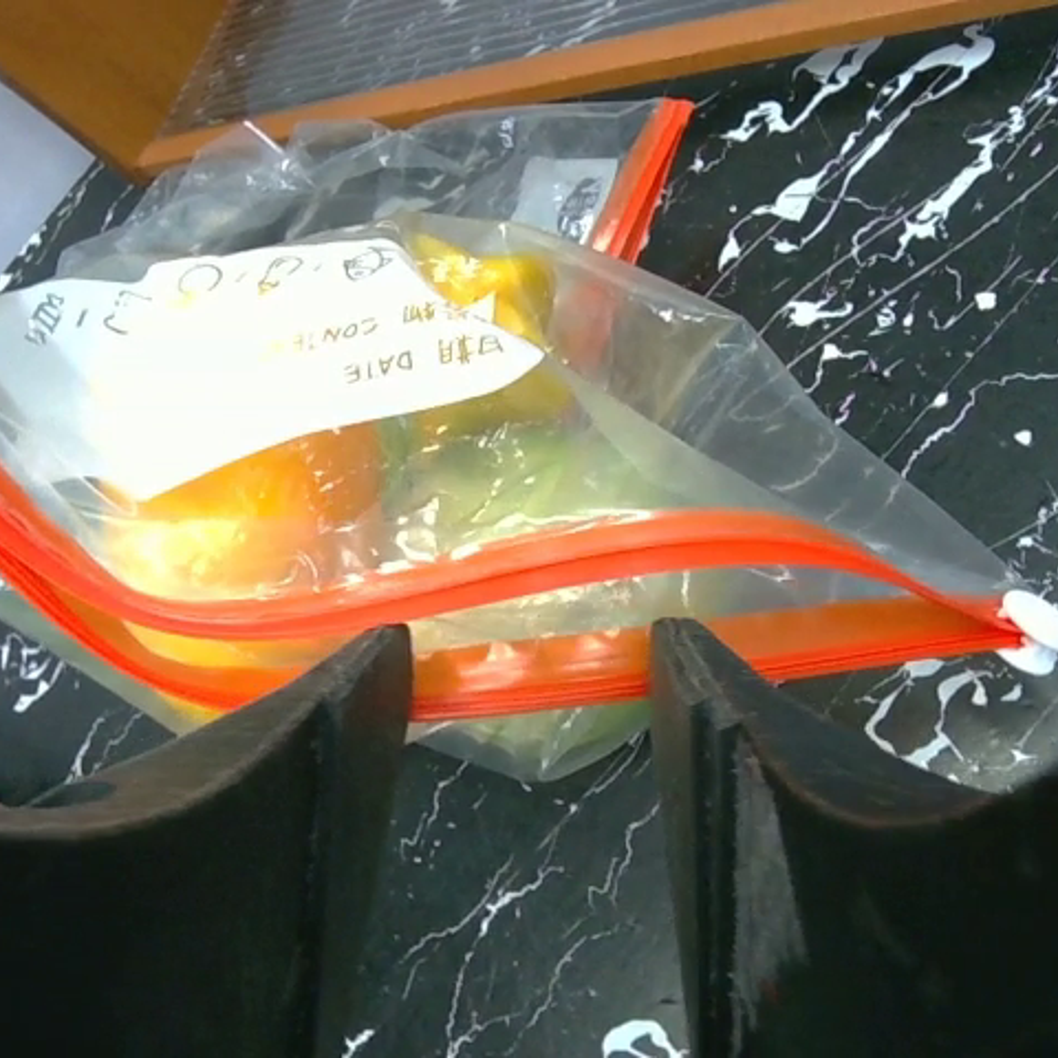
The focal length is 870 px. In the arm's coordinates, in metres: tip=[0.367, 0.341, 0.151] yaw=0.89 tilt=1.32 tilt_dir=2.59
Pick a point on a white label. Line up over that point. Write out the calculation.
White label: pixel (157, 380)
Spot straight below the gripper: (529, 634)
Offset right in the picture ≈ -0.060 m
Offset up in the picture ≈ 0.048 m
Picture right, in the arm's axes = (cos(yaw), sin(yaw)) = (cos(0.89), sin(0.89)) = (0.629, 0.777)
Picture up, in the arm's axes = (-sin(yaw), cos(yaw)) = (-0.777, 0.629)
Move = offset right × picture right + offset up × picture up = -0.060 × (0.629, 0.777) + 0.048 × (-0.777, 0.629) = (-0.075, -0.016) m
New position = tip + move = (0.367, 0.341) + (-0.075, -0.016) = (0.292, 0.325) m
Length of the move = √((-0.075)² + (-0.016)²) = 0.077 m
Lined up before moving (within 0.02 m)? 0.077 ≥ 0.02, so no
